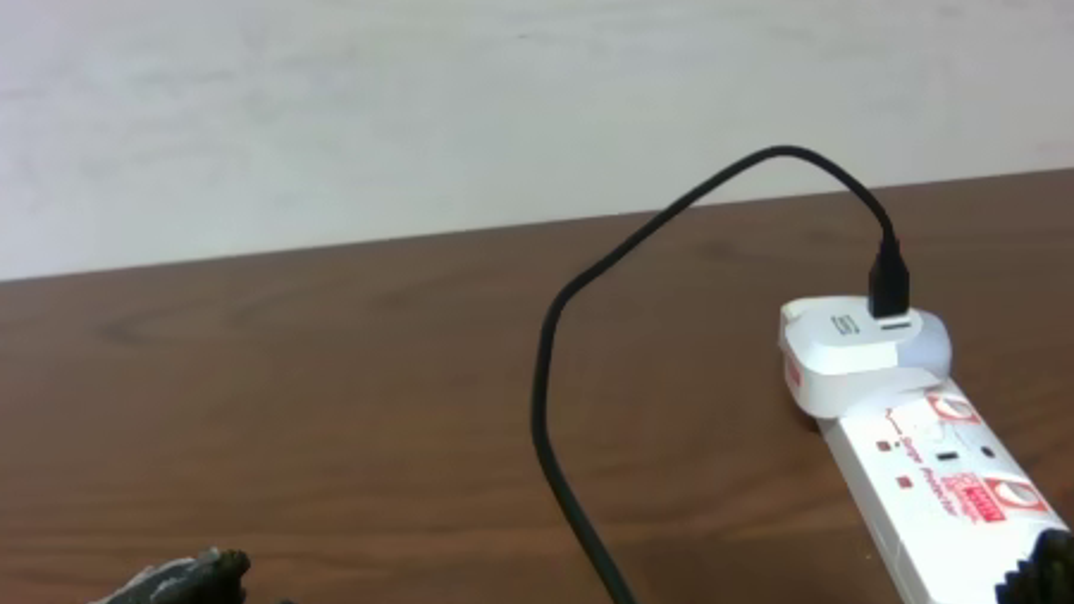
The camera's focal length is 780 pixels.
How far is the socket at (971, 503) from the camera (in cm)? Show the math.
True span ≈ 6.6 cm
Edge pixels: (879, 549), (1026, 476)
Span in pixels = √((1026 − 879)² + (549 − 476)²) = 164 px
Distance from the camera = focal length × true span / span in pixels = 780 × 6.6 / 164 = 31.4 cm
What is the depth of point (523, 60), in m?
0.564
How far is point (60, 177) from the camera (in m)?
0.580
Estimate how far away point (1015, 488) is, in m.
0.298
